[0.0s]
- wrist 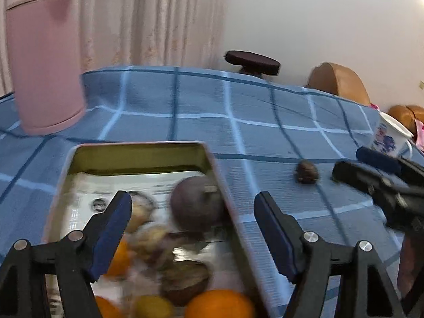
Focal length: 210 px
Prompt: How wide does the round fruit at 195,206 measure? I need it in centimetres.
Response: About 4.5 centimetres.

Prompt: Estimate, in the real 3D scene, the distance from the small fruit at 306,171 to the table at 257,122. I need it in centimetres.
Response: About 15.3 centimetres.

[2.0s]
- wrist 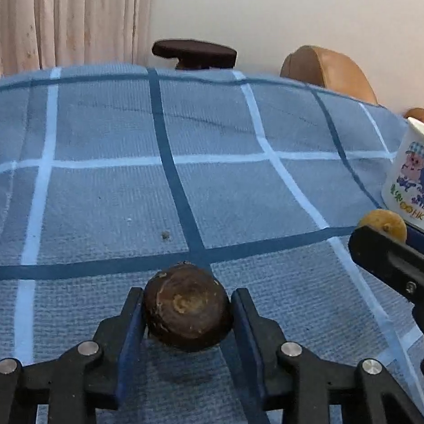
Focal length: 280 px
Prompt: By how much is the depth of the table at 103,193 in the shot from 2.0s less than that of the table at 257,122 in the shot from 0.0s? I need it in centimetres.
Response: 17.7 centimetres.

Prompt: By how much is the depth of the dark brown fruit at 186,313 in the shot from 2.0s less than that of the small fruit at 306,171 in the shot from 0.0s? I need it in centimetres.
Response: 14.0 centimetres.

